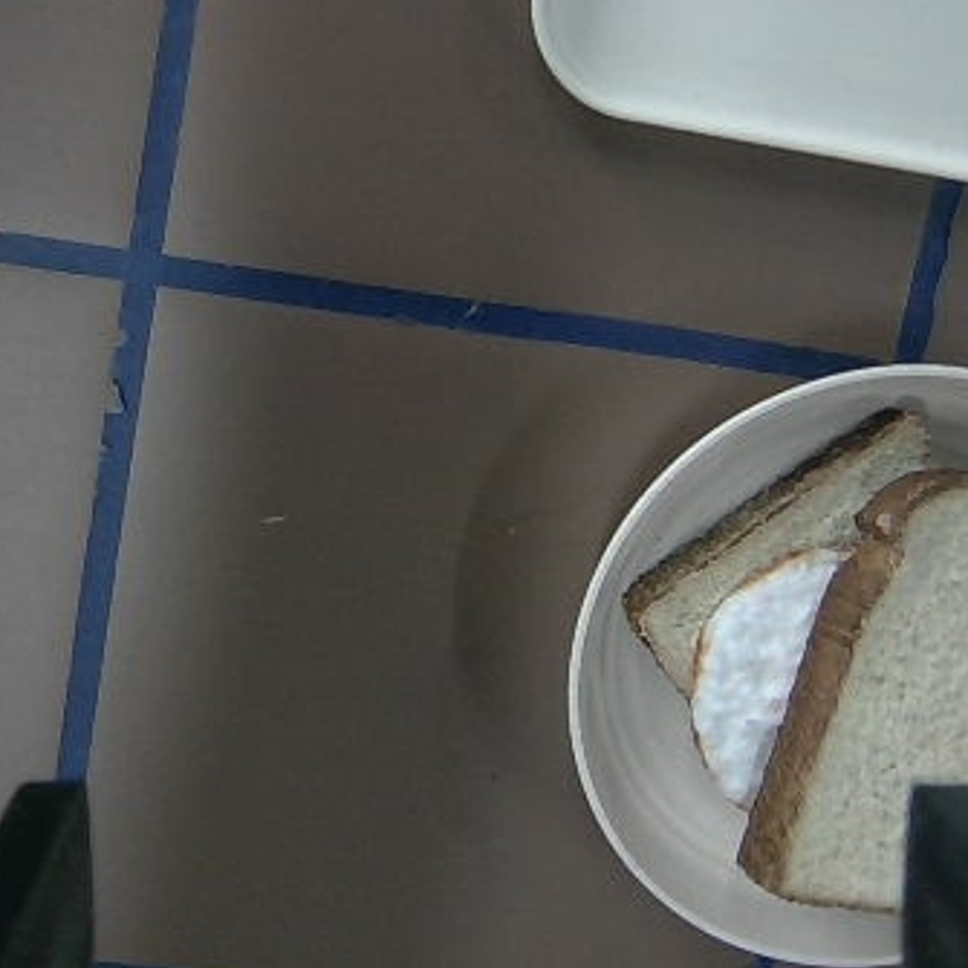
How does the arm need to move the fingertips, in the gripper frame, to reach the plate at pixel [674, 833]? Reply in plain English.
Roughly 3.1 inches right, 4.9 inches down and 9.6 inches forward.
how far is the bread at pixel [957, 663] off the gripper centerline, left or right? Reply in plain English.
That's 6.0 inches right.
Would the hand remain short of the bread at pixel [957, 663] following a 10 inches forward move along its axis?
no
